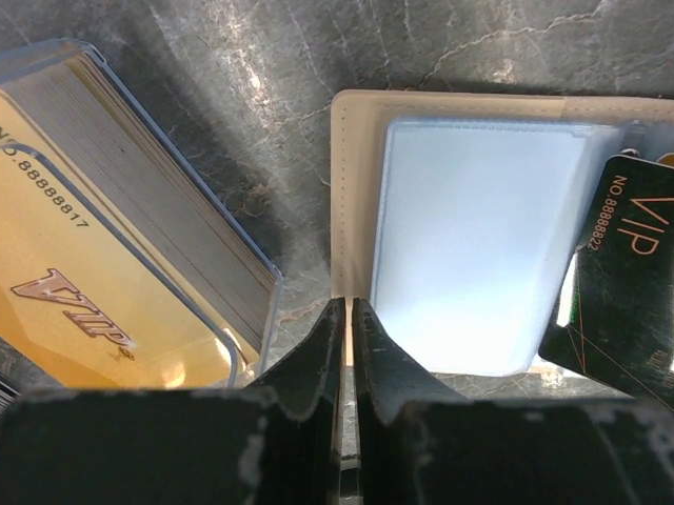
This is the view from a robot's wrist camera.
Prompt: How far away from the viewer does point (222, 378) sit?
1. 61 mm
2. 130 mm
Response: 2

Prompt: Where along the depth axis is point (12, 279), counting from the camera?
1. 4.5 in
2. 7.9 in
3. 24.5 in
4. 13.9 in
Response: 1

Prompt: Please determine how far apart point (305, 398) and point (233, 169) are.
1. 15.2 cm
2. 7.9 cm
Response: 2

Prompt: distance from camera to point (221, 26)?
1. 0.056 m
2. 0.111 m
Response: 2

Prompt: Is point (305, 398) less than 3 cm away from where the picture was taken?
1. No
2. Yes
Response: 1

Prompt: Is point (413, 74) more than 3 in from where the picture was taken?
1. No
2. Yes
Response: 2

